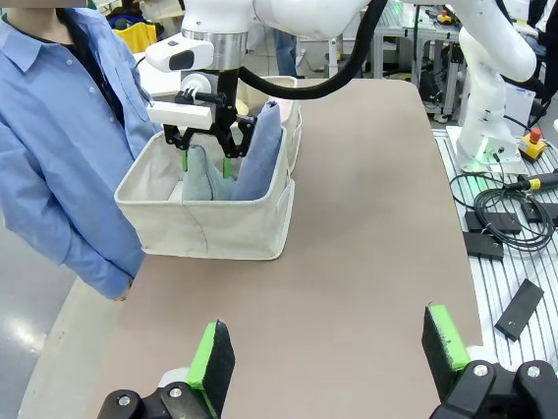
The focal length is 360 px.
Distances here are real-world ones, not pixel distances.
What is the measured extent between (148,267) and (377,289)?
1.352ft

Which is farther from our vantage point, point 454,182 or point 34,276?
point 34,276

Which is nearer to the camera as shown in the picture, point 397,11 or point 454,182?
point 454,182

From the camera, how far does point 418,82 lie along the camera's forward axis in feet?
7.822

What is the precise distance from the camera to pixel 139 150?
784mm

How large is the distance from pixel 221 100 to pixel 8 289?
87.56 inches

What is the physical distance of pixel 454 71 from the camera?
2.277 m

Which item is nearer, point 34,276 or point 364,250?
point 364,250

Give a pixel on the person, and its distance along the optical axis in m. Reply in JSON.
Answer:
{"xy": [48, 149], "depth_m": 0.578}

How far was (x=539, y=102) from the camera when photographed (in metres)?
2.261

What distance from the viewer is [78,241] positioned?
710mm

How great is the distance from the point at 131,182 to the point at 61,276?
1.582 metres

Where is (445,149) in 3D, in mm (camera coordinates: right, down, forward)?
(521, -193, 1023)

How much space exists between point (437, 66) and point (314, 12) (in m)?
2.730

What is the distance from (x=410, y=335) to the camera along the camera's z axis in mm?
482

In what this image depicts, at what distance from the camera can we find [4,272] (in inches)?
72.82

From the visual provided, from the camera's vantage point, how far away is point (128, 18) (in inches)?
147.30

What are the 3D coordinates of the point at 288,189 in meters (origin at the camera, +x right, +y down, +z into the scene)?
(0.018, -0.039, 0.679)
